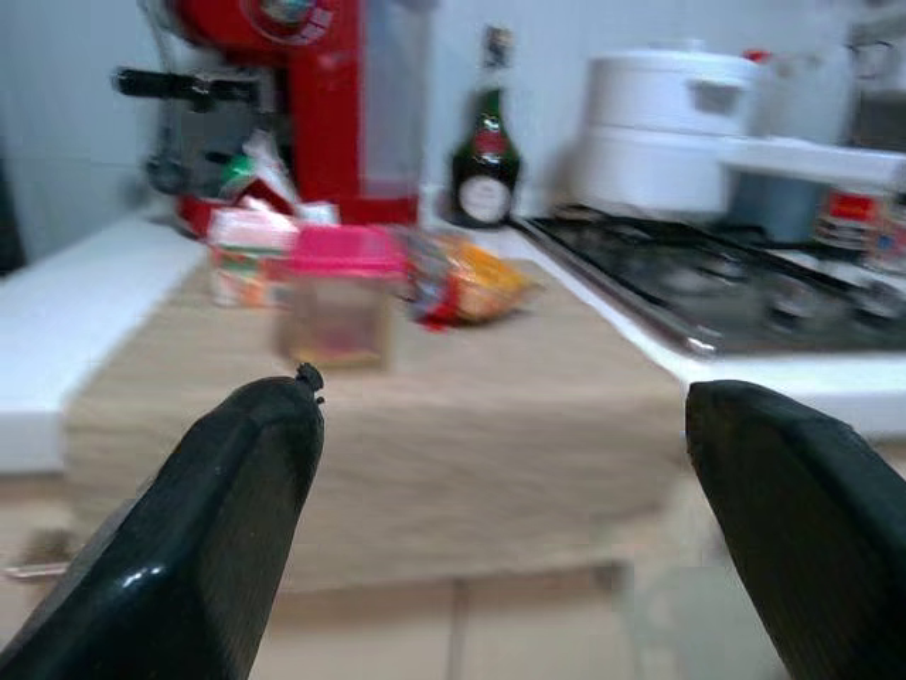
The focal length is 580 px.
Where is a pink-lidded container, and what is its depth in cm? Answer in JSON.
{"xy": [347, 269], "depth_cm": 29.6}
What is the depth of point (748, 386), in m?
0.091
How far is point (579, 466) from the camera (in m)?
0.329
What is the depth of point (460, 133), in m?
0.794
